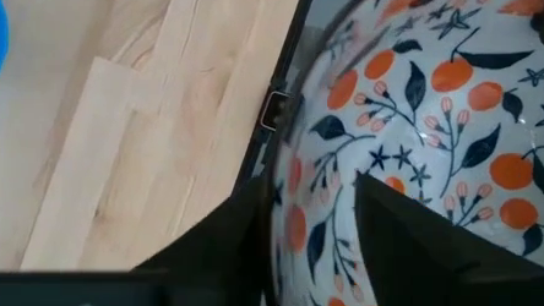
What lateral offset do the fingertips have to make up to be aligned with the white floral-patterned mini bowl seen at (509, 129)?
For the white floral-patterned mini bowl seen at (509, 129): 0.067 m right.
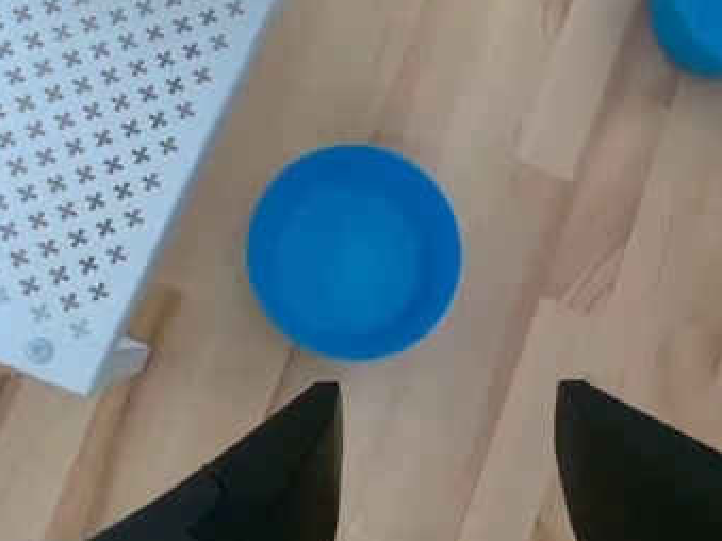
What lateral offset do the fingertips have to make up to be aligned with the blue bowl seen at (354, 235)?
For the blue bowl seen at (354, 235): 0.034 m left.
